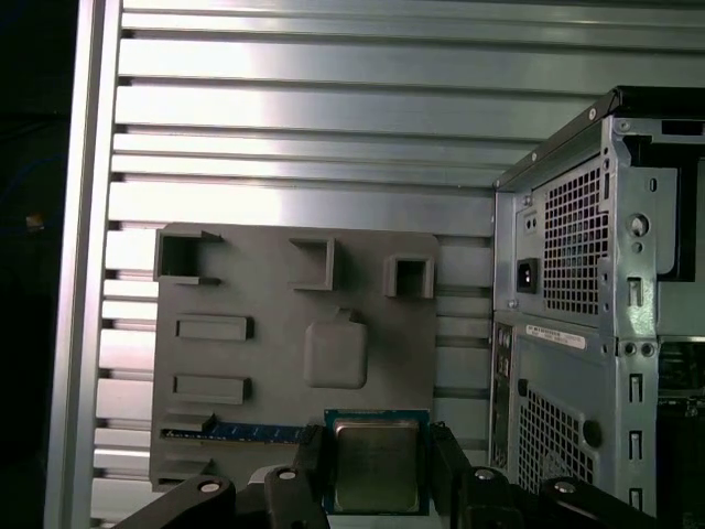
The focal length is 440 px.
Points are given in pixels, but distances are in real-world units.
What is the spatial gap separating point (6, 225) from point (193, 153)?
3.993 feet

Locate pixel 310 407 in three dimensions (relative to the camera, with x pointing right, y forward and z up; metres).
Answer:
(-0.033, 0.337, -0.106)

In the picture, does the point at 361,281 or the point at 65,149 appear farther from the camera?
the point at 65,149

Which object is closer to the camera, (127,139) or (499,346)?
(499,346)

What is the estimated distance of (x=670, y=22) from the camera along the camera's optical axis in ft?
1.144

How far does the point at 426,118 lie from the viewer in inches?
13.76

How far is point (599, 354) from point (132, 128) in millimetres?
368

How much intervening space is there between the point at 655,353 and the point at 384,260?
199 mm

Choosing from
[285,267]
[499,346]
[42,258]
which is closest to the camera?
[499,346]

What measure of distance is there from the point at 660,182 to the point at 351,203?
215 mm

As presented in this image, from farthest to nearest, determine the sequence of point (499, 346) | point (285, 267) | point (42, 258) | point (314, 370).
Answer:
1. point (42, 258)
2. point (285, 267)
3. point (499, 346)
4. point (314, 370)

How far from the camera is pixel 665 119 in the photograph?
0.177 m

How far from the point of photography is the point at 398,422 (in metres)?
0.147

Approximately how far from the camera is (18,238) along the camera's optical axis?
1.220m

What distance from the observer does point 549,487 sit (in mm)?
105

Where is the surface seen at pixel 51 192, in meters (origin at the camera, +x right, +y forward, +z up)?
(-0.857, 1.224, 0.220)

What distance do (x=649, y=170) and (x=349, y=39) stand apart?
0.263 metres

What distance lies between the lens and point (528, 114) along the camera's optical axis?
348 mm

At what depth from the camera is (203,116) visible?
1.162ft

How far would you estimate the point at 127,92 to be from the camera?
356mm

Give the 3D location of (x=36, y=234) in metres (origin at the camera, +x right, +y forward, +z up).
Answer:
(-0.896, 1.221, 0.101)

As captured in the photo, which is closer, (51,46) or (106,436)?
(106,436)

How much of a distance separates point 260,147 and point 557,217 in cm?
22.9
